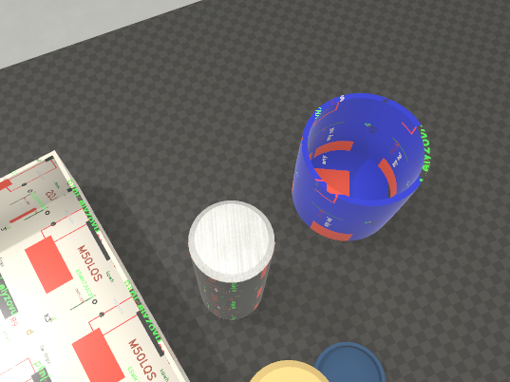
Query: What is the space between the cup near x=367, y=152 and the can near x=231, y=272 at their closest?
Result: ~6.1 cm.
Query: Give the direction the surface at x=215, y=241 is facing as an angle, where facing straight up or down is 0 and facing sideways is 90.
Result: ~0 deg.
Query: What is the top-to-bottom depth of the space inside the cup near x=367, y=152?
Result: ~8.0 cm.
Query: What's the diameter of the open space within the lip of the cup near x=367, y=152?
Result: ~8.8 cm.
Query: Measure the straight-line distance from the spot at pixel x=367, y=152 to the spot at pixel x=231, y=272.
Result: ~22.8 cm.
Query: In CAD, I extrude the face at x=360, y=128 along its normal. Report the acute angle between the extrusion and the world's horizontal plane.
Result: ~1 deg.
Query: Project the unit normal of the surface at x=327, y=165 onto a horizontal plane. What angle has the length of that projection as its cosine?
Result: ~90 deg.
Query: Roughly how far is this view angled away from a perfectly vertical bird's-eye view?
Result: ~25 deg.
